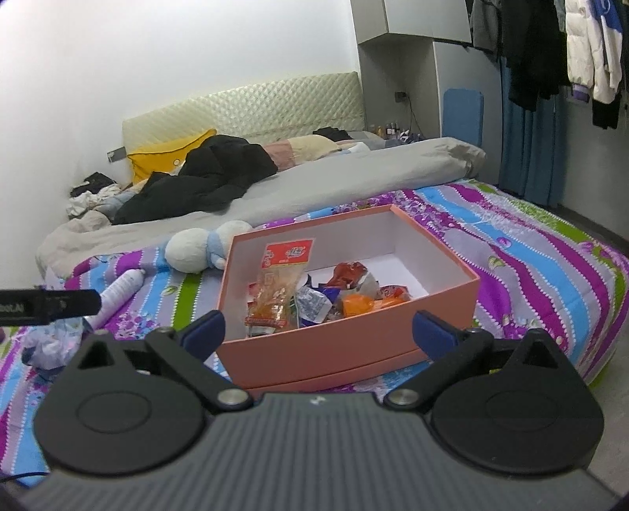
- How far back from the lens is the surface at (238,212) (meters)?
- 0.835 m
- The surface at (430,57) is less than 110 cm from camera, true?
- No
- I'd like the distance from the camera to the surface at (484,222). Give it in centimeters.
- 70.4 cm
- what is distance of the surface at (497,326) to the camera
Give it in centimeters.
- 37.9 cm
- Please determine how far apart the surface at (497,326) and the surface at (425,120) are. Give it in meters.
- 1.995 m
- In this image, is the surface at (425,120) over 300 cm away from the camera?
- No
